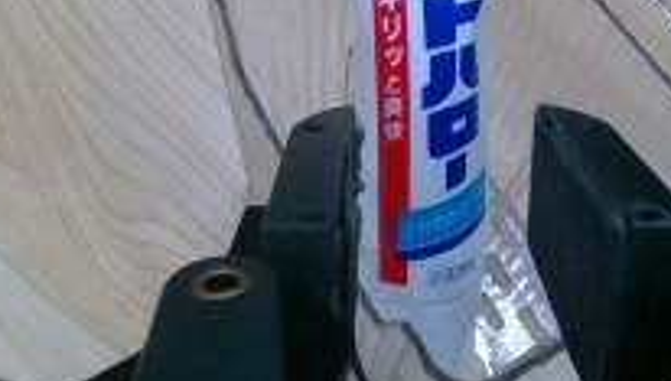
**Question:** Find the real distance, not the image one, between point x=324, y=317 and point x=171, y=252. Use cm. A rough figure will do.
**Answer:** ~17cm

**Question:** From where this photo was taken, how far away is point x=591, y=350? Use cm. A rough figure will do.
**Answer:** 8cm from the camera.

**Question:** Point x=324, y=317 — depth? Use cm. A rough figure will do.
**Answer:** 8cm from the camera.

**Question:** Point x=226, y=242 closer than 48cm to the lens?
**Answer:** yes

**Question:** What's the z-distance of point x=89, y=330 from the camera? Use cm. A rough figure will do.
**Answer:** Close to 22cm.

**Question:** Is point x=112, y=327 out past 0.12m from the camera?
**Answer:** yes

